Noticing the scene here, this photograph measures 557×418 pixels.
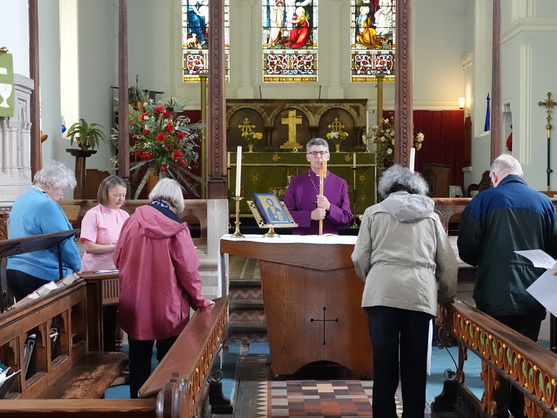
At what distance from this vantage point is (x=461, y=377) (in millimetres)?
4030

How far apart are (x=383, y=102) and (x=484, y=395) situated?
1131 centimetres

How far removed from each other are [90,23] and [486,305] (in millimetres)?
9670

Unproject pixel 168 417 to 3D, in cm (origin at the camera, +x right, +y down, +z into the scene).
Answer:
(-28, 53, 190)

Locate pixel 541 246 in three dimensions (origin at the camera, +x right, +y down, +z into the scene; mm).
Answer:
(1343, 192, 3778)

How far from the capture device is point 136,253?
3.95 m

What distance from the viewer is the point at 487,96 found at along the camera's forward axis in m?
13.2

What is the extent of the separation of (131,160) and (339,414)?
966 centimetres

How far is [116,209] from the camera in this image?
500 centimetres

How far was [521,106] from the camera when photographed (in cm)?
1163

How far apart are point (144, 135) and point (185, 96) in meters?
6.54

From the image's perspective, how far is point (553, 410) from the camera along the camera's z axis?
238 cm

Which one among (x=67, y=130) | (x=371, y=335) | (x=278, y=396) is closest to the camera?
(x=371, y=335)

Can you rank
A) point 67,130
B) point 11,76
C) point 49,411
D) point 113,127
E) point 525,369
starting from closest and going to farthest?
point 49,411, point 525,369, point 11,76, point 67,130, point 113,127

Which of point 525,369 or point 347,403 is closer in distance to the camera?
point 525,369

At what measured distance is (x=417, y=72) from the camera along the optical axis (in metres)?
14.7

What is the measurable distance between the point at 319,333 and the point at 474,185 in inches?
327

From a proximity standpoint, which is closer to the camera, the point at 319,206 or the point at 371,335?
the point at 371,335

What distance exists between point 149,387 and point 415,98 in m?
13.0

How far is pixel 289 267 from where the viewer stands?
15.5 feet

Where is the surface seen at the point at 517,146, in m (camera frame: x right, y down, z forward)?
(3.73, -0.97, 11.57)

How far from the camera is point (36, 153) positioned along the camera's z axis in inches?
276

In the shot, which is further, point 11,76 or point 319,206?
point 11,76
